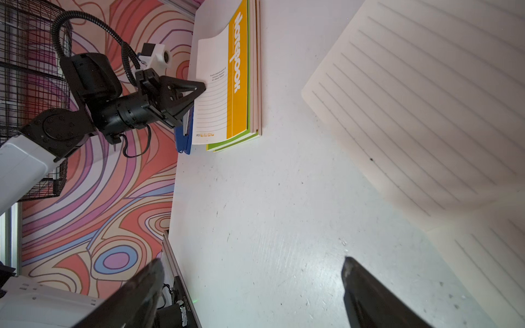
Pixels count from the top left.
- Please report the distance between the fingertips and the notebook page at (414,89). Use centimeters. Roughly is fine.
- roughly 16cm
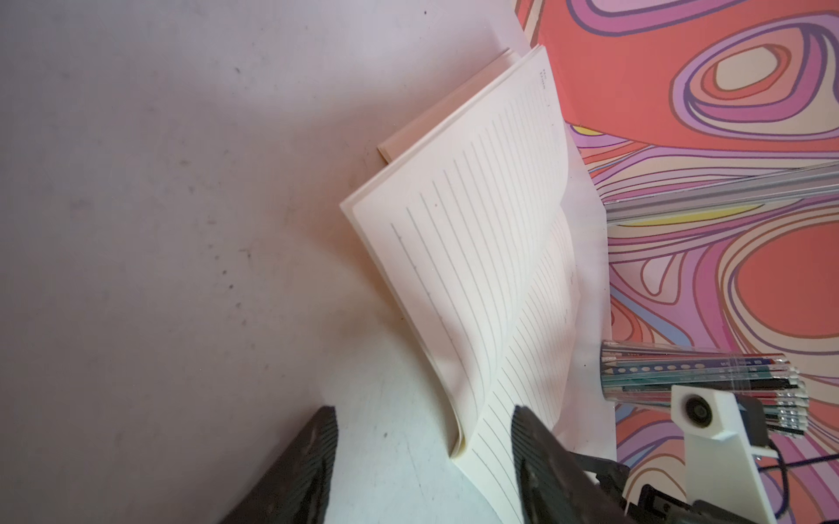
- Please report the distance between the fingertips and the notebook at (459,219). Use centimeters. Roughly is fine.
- roughly 7cm
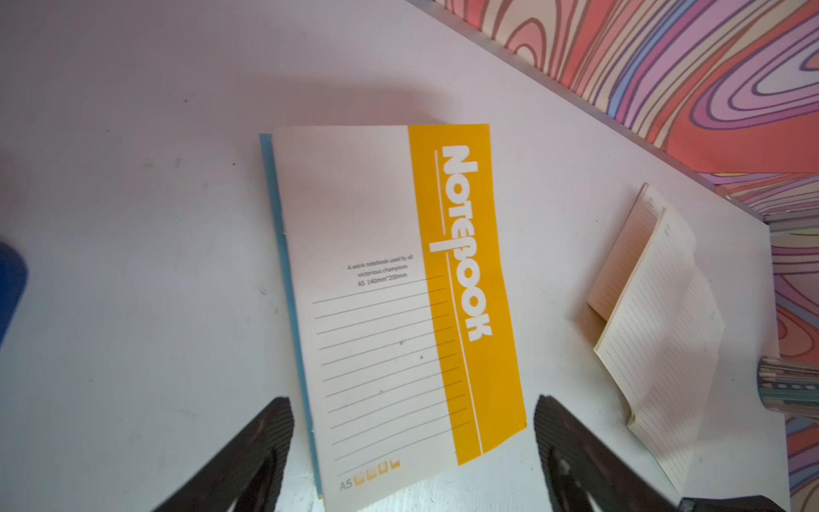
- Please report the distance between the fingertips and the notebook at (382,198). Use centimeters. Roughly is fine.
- roughly 13cm
